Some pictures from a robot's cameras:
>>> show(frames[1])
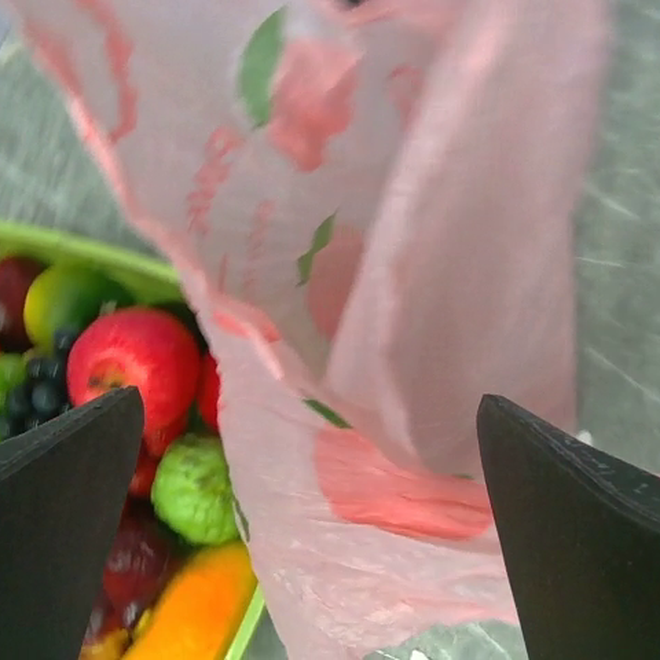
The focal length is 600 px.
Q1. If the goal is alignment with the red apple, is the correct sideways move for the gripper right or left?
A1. left

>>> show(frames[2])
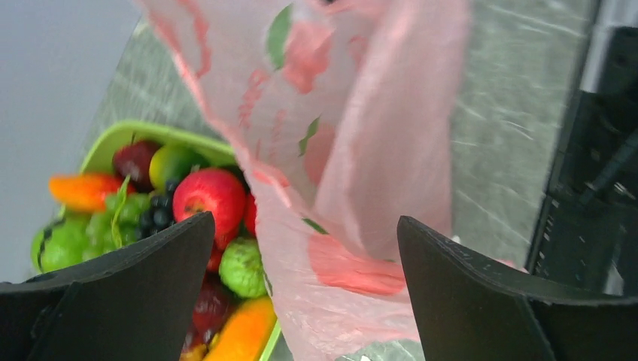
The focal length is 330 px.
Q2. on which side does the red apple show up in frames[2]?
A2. left

